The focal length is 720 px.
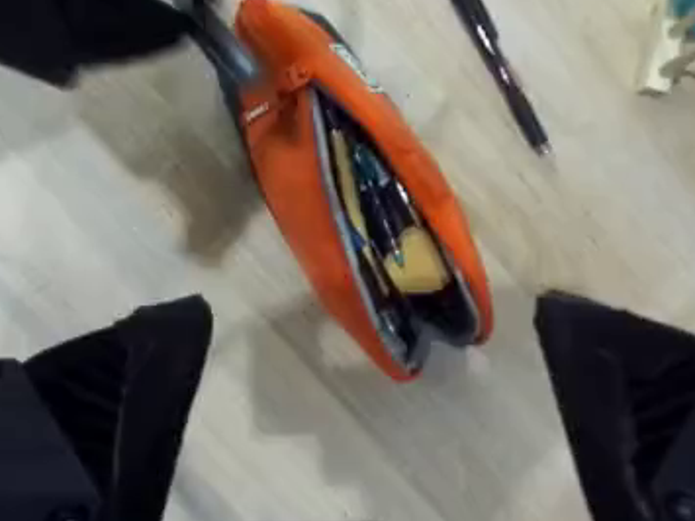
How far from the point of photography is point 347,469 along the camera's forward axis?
453mm

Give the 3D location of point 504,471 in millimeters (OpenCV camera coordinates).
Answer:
(101, 136, 457)

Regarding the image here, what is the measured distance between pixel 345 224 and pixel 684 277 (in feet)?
0.800

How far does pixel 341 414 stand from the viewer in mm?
453

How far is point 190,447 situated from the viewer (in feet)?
1.475

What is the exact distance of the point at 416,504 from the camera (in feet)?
1.492

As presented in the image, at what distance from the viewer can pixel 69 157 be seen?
1.466 feet

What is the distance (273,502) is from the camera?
0.452m

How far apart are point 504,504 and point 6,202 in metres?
0.364

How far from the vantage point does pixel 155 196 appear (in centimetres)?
44.9

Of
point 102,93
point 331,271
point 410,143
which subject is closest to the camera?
point 410,143

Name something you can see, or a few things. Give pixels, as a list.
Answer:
- orange pencil pouch (359, 212)

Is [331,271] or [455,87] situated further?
[455,87]

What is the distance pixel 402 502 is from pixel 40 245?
0.277 metres

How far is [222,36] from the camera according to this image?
0.884 ft

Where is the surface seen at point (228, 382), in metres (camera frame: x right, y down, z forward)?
(-0.075, 0.077, 0.451)

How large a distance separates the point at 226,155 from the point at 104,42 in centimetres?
20.1

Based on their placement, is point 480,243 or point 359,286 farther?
point 480,243
